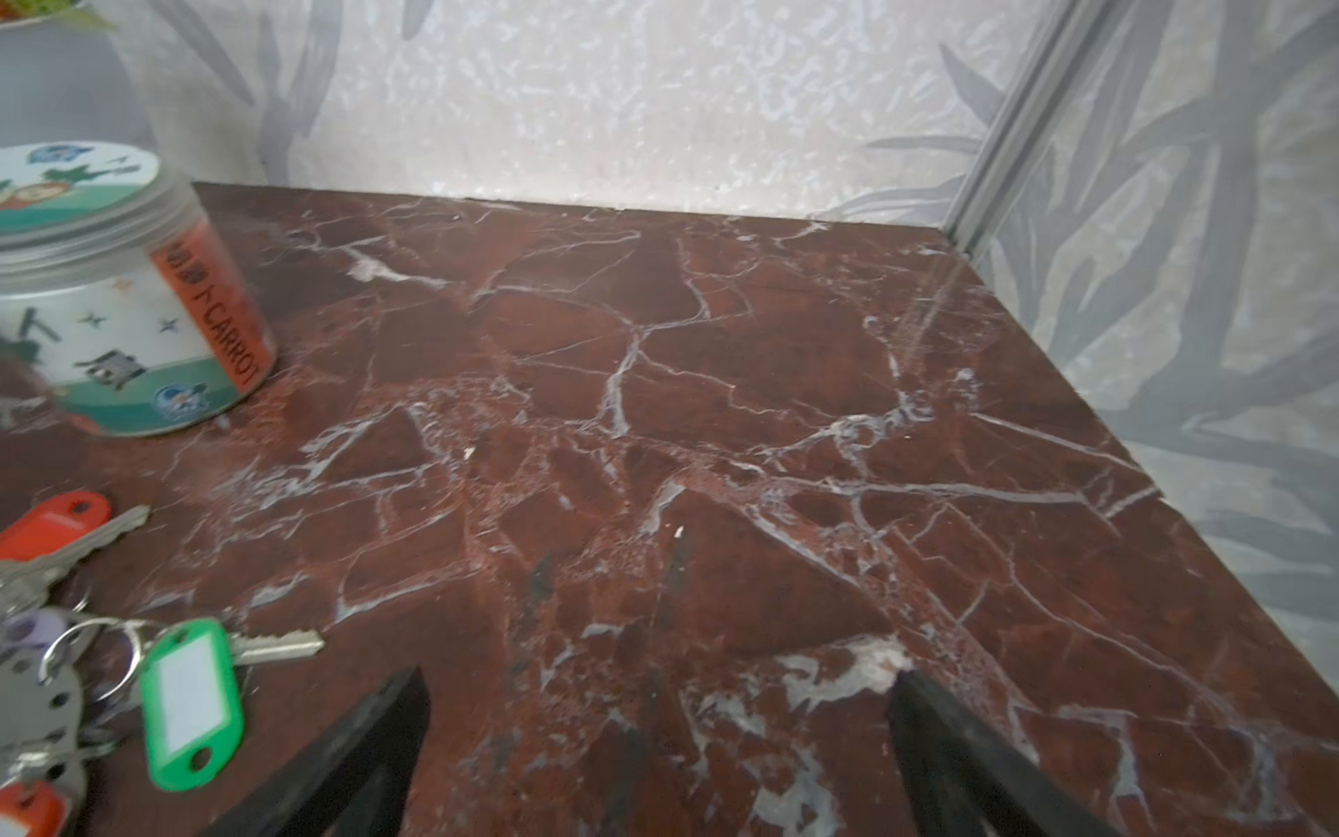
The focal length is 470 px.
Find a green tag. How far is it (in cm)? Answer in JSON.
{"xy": [188, 681], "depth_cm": 14.9}
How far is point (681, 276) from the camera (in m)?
0.326
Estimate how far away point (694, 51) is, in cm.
35.4
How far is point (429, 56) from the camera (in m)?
0.349
